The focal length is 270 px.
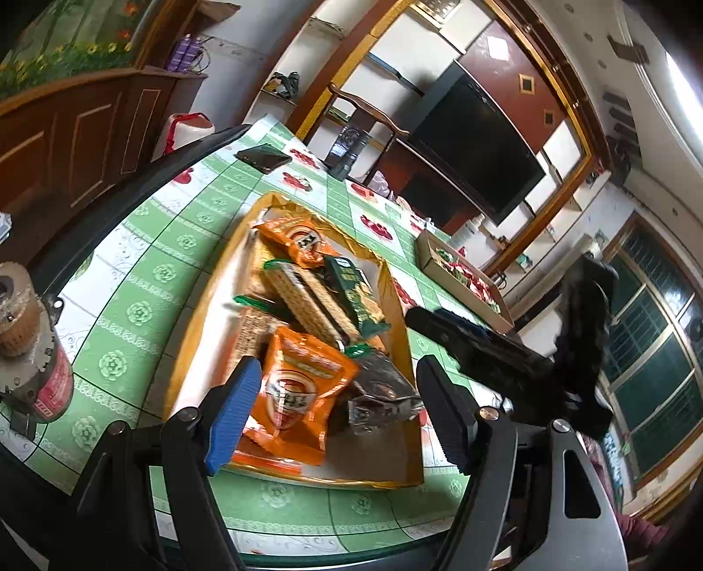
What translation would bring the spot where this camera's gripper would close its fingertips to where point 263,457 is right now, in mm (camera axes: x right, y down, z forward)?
(-45, 68, 7)

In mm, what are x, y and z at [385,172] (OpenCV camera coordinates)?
(329, -800, 1726)

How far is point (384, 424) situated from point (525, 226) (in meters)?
2.766

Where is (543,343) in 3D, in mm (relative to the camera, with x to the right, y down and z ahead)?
(2292, 608, 2339)

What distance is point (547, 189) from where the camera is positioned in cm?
187.8

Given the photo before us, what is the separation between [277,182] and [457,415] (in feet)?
1.540

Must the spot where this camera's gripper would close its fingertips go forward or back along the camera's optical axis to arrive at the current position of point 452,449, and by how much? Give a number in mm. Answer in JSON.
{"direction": "back", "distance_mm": 58}

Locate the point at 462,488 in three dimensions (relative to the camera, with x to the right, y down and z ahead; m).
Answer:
(0.134, 0.216, 0.210)

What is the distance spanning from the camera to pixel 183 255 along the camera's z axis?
224mm

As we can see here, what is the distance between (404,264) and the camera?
52.3 centimetres

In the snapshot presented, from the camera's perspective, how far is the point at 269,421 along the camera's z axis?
0.139m

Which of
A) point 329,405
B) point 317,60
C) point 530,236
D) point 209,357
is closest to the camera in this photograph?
point 329,405

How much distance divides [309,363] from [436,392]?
9.9 centimetres

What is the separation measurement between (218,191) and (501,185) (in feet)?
6.871

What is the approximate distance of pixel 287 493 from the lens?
0.139 metres

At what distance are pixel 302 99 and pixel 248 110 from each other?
31.3cm

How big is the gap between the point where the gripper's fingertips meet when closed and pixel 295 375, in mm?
48

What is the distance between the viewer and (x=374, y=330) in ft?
0.791

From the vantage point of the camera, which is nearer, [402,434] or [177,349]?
[177,349]

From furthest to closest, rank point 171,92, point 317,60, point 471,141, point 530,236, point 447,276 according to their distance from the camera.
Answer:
point 530,236 → point 471,141 → point 317,60 → point 171,92 → point 447,276

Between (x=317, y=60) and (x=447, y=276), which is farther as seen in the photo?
(x=317, y=60)

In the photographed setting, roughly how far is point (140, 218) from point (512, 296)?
10.676ft

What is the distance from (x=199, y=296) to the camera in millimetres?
207

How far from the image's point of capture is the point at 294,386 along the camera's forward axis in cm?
15.7

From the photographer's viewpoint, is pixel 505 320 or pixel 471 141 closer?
pixel 505 320

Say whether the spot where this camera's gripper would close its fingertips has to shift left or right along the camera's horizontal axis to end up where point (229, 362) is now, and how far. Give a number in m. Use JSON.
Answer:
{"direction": "left", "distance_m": 0.071}

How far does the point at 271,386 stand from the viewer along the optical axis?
15.2 centimetres
